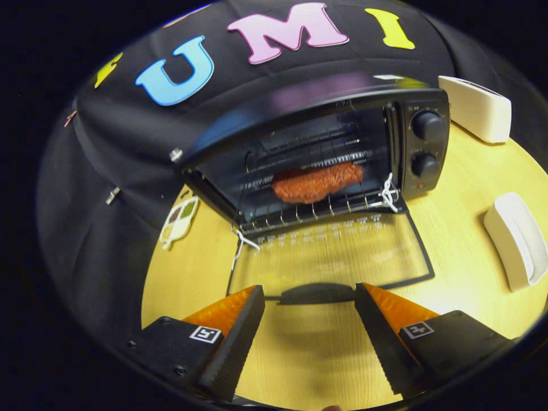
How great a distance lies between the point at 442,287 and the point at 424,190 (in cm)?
15.9

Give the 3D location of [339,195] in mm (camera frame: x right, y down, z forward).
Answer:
(94, -17, 258)

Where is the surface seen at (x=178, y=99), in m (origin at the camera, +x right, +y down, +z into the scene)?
(-0.382, -0.452, 0.518)

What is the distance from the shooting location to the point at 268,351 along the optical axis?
18.4cm

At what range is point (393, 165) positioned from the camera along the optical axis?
0.188m

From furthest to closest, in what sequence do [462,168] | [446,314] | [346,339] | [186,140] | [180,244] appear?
[186,140] > [180,244] > [462,168] > [346,339] > [446,314]

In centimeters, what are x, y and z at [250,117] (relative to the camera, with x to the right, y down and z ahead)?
(-3.2, -11.8, 19.9)

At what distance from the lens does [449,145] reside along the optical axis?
262 millimetres

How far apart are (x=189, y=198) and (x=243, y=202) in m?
0.347

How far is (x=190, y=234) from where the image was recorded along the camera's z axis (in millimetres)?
460

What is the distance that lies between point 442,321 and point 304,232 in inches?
9.96

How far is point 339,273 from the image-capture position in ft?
0.730

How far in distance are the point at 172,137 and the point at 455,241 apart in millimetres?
892

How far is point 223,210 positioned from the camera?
0.948 ft

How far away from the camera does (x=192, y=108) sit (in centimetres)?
56.0

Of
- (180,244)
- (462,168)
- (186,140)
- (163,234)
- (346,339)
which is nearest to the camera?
(346,339)

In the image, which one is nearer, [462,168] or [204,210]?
[462,168]

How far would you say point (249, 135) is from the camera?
0.586ft

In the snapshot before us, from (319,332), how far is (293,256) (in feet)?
0.453

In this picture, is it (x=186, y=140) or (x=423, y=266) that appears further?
(x=186, y=140)

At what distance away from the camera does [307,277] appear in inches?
9.53

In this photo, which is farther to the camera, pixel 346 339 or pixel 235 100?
pixel 235 100

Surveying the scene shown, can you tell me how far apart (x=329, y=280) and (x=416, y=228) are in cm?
15.1
